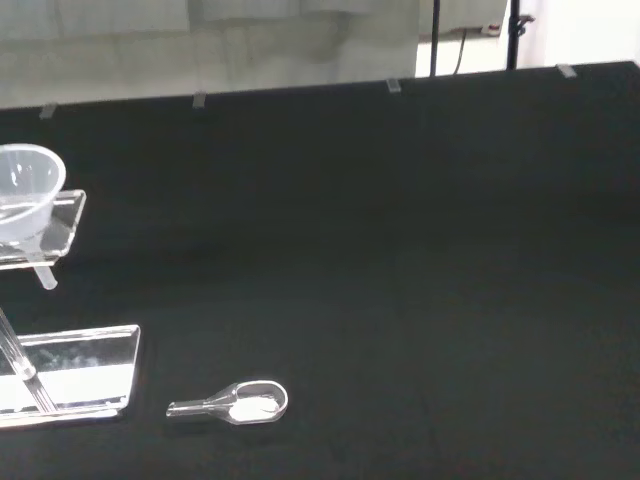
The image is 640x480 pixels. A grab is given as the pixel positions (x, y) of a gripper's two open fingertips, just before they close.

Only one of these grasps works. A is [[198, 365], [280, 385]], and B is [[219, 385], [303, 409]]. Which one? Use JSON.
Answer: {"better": "B", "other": "finger_hits_object"}

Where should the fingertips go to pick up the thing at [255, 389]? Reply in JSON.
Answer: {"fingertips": [[254, 411], [269, 377]]}

